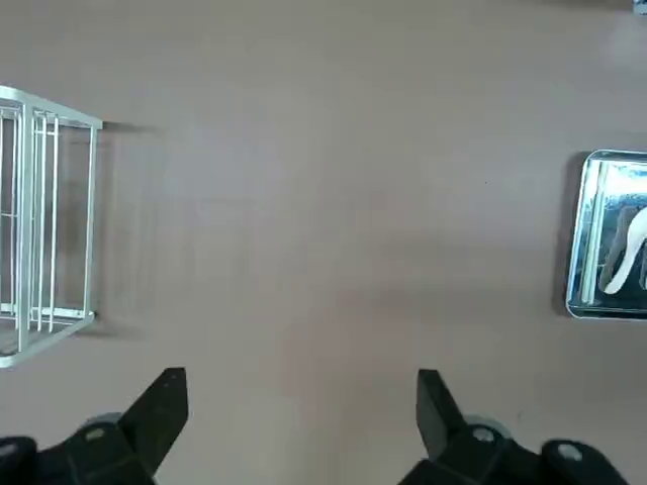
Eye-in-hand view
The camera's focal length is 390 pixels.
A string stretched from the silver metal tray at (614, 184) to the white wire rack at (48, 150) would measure 87.6 cm.
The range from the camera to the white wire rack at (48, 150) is 59.0 cm.
